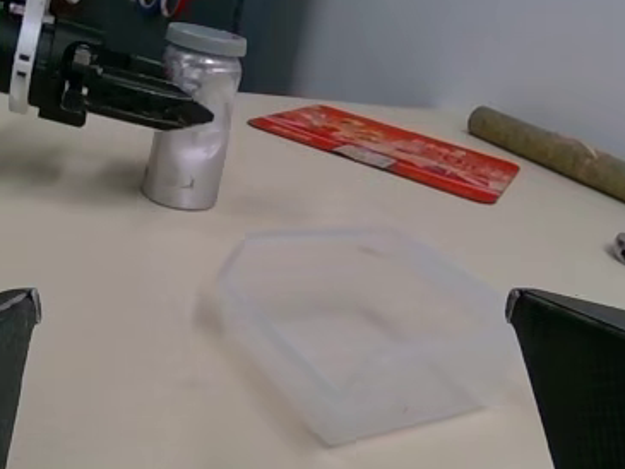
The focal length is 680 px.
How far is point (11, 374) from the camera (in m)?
0.089
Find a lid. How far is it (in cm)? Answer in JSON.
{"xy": [214, 41], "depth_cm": 40.4}
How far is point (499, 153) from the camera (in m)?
0.836
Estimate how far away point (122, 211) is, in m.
0.424
